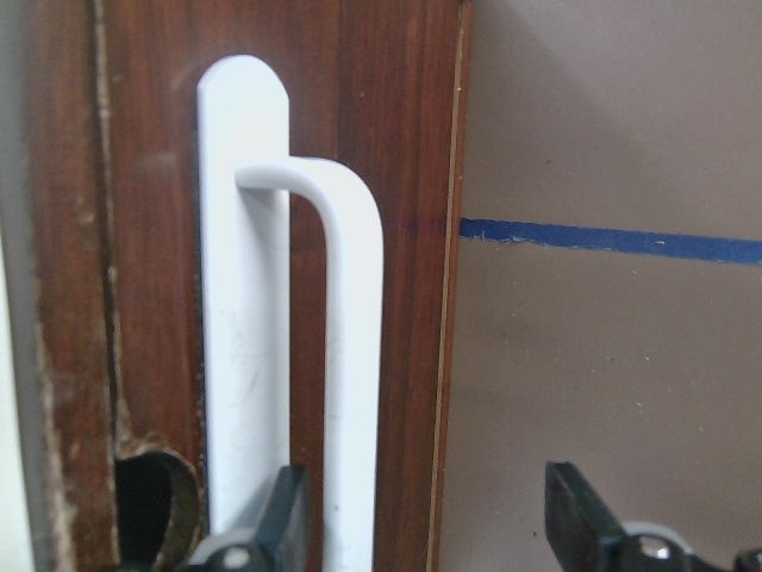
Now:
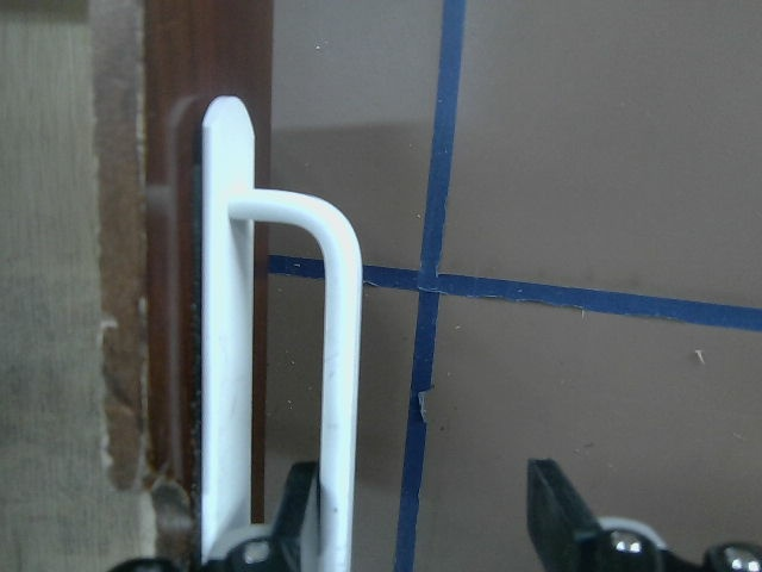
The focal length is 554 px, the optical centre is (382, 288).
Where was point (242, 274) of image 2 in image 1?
moved
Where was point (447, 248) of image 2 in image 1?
out of view
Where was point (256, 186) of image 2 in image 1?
moved
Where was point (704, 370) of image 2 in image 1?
out of view
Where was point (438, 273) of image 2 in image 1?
out of view
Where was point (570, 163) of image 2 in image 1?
out of view
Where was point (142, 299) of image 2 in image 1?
moved
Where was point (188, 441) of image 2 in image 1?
moved
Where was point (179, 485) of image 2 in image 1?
moved
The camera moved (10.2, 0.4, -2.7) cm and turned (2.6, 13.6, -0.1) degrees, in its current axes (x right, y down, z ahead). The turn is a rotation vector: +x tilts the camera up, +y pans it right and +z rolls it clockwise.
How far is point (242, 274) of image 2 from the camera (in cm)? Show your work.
Match in image 1: it moved, so can't triangulate
Estimated depth ≈ 14.0 cm
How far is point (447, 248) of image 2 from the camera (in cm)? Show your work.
Match in image 1: out of view, so can't triangulate
Estimated depth ≈ 26.3 cm
